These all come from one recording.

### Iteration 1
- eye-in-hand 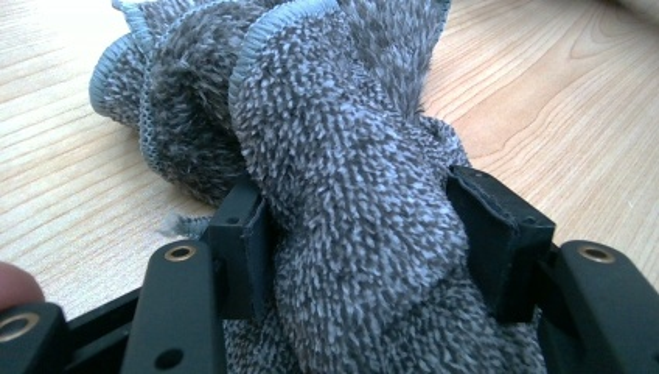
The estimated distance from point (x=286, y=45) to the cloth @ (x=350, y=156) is three centimetres.
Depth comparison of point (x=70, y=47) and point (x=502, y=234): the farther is point (x=70, y=47).
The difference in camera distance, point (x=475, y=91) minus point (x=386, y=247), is ten centimetres.

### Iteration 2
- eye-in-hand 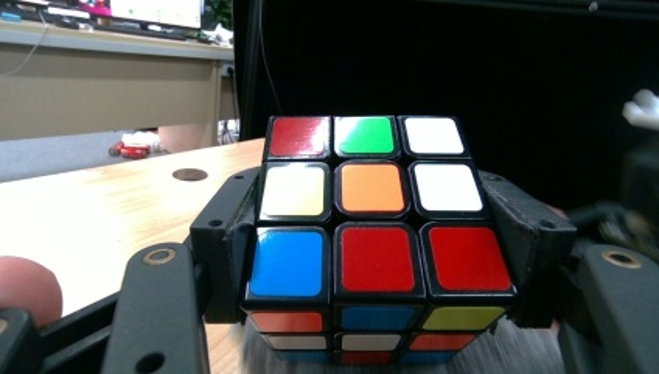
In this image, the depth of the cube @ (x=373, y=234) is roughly eight centimetres.

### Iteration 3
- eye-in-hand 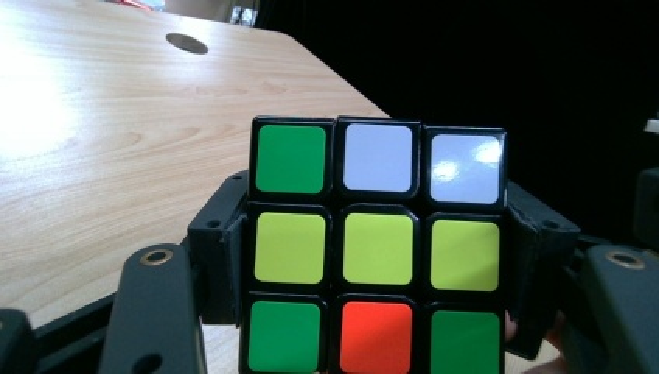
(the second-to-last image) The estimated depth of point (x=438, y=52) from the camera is one hundred eleven centimetres.
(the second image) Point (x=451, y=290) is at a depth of eight centimetres.
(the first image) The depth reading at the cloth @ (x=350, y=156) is seven centimetres.
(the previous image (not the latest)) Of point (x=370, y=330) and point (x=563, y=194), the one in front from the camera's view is point (x=370, y=330).
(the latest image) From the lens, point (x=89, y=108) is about twenty-five centimetres away.
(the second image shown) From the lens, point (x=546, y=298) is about seven centimetres away.
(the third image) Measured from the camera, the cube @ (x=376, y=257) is eight centimetres away.
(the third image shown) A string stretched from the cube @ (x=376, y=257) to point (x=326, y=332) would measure two centimetres.
